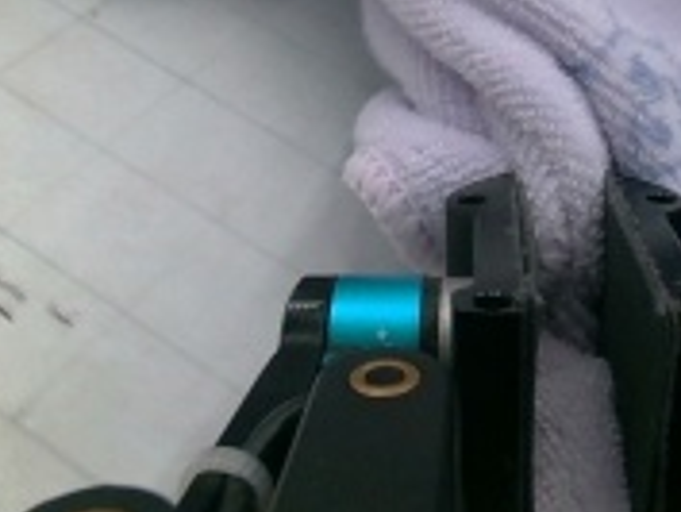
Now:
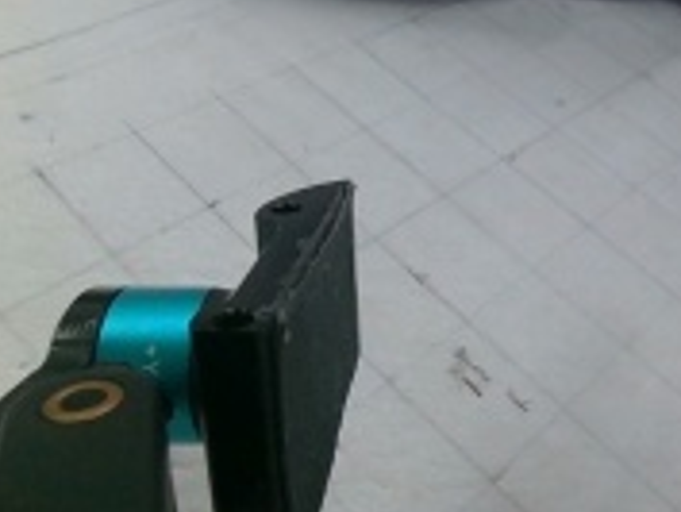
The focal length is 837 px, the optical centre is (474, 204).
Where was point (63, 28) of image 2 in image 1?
out of view
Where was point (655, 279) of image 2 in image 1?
[267, 129]
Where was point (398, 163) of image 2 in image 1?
out of view
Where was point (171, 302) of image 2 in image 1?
on the gripper
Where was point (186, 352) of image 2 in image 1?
on the gripper
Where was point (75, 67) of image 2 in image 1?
out of view
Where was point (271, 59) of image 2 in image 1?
out of view
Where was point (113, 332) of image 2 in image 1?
on the gripper
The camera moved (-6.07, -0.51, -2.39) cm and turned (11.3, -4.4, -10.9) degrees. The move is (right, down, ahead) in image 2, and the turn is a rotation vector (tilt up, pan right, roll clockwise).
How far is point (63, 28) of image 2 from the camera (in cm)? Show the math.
In image 1: out of view, so can't triangulate
Estimated depth ≈ 17.6 cm
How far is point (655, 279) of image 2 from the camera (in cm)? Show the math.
In image 1: (267, 129)
Lens distortion: small
Without the rotation = (267, 129) rotated by (-11.3, 4.4, 10.9) degrees = (336, 262)
Parallax in x = 336 - 655 = -319 px
Pixels from centre = 336 - 474 = -138 px
Depth = (focal length · move right - pixels from centre · move ahead) / parallax = (837 · (-6.07) - (-138) · (-2.39)) / (-319) = (-5080.59 - 329.82) / (-319) = -5410.41 / (-319) = 17.0 cm
